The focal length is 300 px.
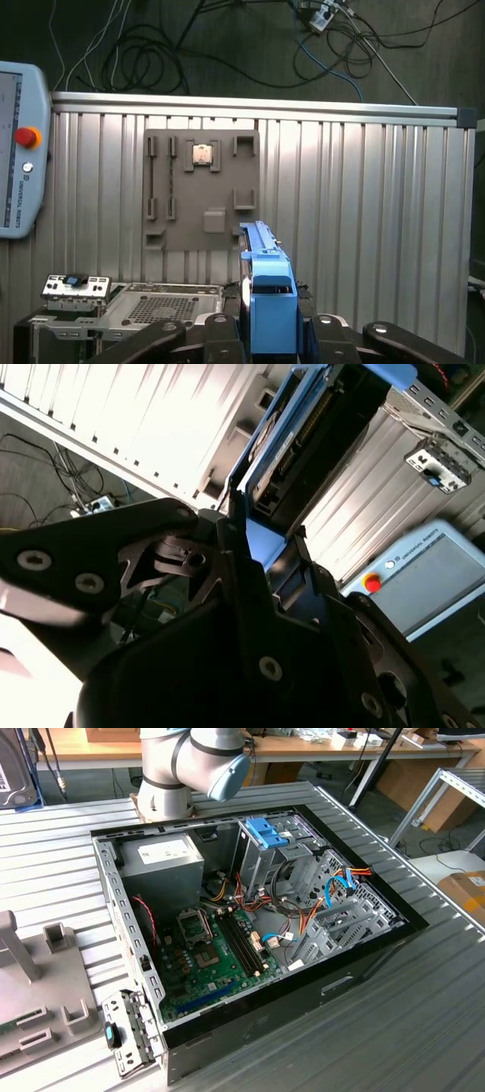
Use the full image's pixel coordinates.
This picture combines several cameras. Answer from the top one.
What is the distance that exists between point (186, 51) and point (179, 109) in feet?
3.10

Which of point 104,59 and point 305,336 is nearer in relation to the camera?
point 305,336

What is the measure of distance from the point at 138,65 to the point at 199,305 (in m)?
1.23

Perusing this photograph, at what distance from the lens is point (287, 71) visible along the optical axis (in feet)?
4.51

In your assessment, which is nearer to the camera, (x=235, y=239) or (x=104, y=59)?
(x=235, y=239)

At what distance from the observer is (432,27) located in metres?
1.39

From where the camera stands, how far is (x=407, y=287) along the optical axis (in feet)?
1.84

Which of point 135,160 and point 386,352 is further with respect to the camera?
point 135,160

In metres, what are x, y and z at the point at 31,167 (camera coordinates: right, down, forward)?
(-0.354, -0.025, 0.502)

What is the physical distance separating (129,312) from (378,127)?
1.708 feet

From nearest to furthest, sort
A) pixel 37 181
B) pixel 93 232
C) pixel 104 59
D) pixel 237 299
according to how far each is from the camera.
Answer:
pixel 237 299 < pixel 37 181 < pixel 93 232 < pixel 104 59

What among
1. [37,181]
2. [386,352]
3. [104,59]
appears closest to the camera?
[386,352]

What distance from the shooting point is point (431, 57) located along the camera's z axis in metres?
1.40

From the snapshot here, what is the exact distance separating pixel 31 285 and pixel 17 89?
34.5 cm

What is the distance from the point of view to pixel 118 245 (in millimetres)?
544

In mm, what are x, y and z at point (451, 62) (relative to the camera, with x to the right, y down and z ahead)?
(977, -562, 1401)

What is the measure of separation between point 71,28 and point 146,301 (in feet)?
4.64

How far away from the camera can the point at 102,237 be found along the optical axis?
1.780 ft

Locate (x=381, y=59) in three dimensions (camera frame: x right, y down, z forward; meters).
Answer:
(0.640, -0.564, 1.386)

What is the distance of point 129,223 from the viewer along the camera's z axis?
0.54 m

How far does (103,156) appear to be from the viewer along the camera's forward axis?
0.54 metres

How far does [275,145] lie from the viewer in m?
0.55

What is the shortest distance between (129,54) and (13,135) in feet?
3.29
